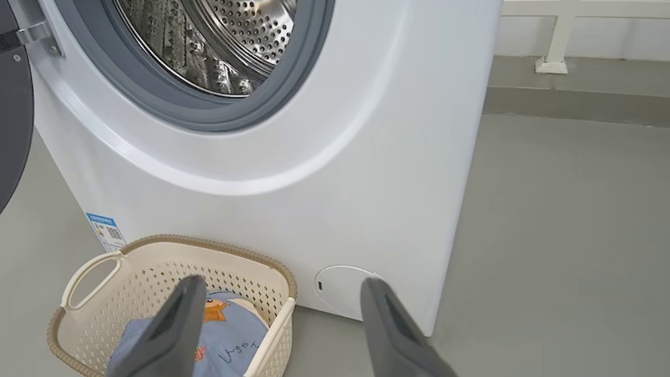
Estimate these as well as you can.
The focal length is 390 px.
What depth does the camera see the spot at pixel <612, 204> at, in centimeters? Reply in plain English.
The distance between the lens and the spot at pixel <612, 204> is 75cm.

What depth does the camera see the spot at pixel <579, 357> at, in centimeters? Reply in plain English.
The distance between the lens and the spot at pixel <579, 357> is 51cm.

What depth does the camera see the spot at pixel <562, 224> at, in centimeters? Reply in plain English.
The distance between the lens and the spot at pixel <562, 224> is 71cm.

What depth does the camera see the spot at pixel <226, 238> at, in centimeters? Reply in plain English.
The distance between the lens and the spot at pixel <226, 238> is 53cm.

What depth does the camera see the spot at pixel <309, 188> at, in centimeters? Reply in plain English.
The distance between the lens and the spot at pixel <309, 188> is 43cm.

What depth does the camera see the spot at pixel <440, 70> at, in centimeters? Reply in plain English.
The distance between the lens and the spot at pixel <440, 70> is 32cm.

